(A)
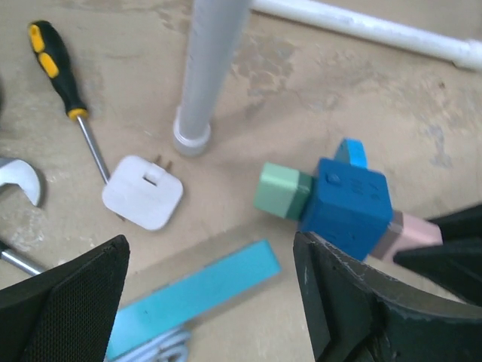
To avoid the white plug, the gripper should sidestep right.
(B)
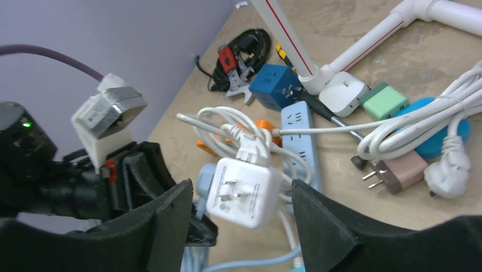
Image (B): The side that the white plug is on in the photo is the right.
